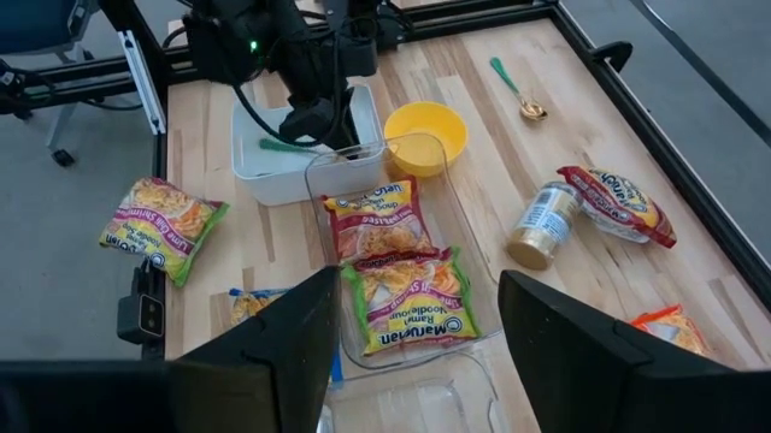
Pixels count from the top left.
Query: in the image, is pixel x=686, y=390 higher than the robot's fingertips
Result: No.
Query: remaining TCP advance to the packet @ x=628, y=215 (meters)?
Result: That'd be 0.337 m.
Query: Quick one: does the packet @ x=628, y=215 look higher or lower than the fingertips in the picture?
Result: The packet @ x=628, y=215 is higher in the picture.
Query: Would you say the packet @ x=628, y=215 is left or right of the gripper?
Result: Confirmed: right.
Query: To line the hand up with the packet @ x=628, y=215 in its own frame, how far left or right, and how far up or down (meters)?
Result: Move 0.276 m right and 0.104 m down.
